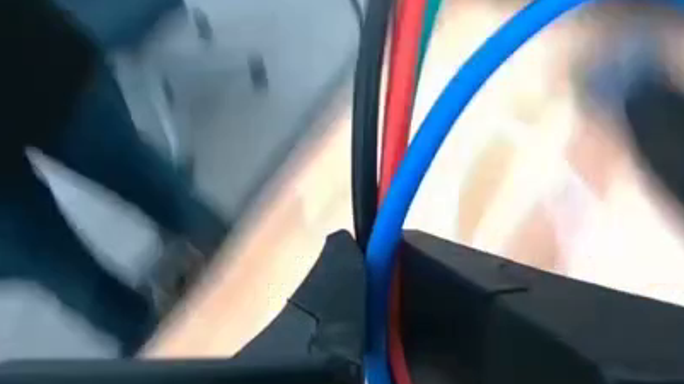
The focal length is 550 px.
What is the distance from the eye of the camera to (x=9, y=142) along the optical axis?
64.5cm

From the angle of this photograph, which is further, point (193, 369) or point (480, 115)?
point (480, 115)

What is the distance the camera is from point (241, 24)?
2060 millimetres

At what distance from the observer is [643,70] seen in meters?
0.455

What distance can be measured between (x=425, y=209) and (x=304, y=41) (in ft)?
5.178

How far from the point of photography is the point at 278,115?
70.57 inches

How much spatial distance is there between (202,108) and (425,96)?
147.7 cm

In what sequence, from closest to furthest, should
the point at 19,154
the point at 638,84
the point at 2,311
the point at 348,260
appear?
the point at 348,260 → the point at 638,84 → the point at 19,154 → the point at 2,311

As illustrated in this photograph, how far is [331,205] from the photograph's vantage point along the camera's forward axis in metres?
0.497

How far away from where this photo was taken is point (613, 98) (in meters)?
0.459

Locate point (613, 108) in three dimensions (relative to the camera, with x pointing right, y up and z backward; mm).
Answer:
(223, 69, -458)

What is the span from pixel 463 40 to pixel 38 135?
0.523m

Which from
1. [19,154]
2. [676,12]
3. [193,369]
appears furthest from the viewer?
[19,154]

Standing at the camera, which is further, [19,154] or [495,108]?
[19,154]

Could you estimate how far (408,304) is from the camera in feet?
0.300

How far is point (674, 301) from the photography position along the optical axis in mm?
382

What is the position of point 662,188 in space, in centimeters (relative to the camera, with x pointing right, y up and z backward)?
(23.9, 0.3, -41.8)

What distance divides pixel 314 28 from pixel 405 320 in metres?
1.965

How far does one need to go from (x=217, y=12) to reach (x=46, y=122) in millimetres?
1588

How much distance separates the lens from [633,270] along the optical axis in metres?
0.399

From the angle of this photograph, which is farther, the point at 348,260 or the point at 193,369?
the point at 348,260

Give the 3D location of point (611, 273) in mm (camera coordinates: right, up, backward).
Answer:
(191, -58, -402)

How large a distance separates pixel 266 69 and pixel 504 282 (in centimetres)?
191.3
